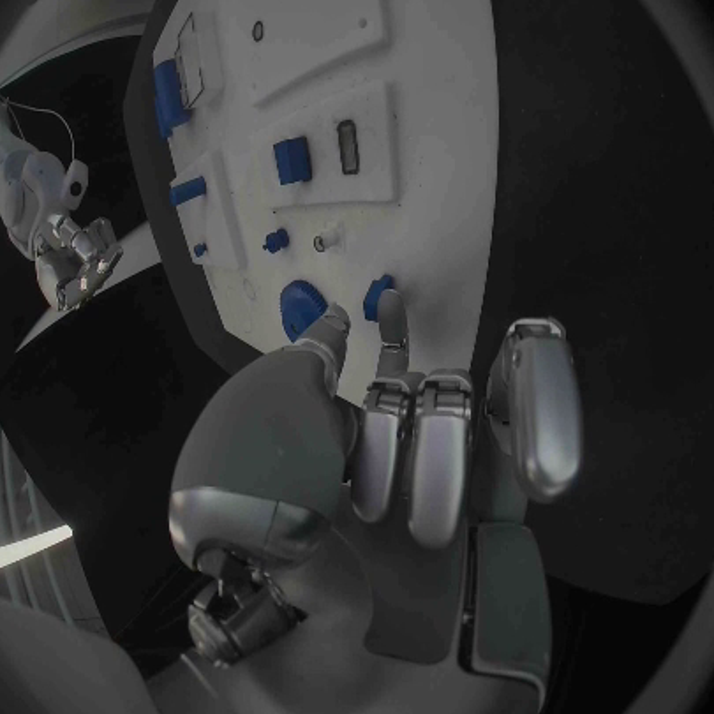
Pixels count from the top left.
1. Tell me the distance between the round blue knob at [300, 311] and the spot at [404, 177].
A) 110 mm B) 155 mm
A) 110 mm
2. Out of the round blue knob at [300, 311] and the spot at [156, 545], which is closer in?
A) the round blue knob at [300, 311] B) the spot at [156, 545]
A) the round blue knob at [300, 311]
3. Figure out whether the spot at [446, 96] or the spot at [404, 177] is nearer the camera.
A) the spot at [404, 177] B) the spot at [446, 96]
B) the spot at [446, 96]
